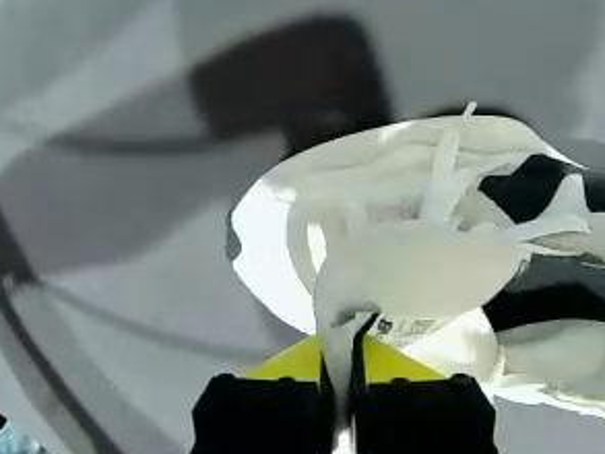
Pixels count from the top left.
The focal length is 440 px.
Operator: Camera-to-spot at pixel x=281, y=219 range (meters)? Digits only.
Robot: 0.183
Operator: how much further is the spot at pixel x=73, y=174 than the spot at pixel x=354, y=155 from the cam
Give it in meters. Digits only.
Robot: 0.115
Operator: Is the camera closer to the spot at pixel x=116, y=182 than to the spot at pixel x=494, y=100?
Robot: No.
Operator: Of the two, the spot at pixel x=508, y=87 and the spot at pixel x=215, y=322, which one is farther back?
Robot: spot at pixel x=215, y=322
Operator: Using depth, how far is the spot at pixel x=494, y=100 from the spot at pixel x=73, y=174 (meters)? Digits only.
Robot: 0.288
Operator: what is distance between the spot at pixel x=215, y=322 and the spot at pixel x=116, y=182
Give it in meters. Digits only.
Robot: 0.115
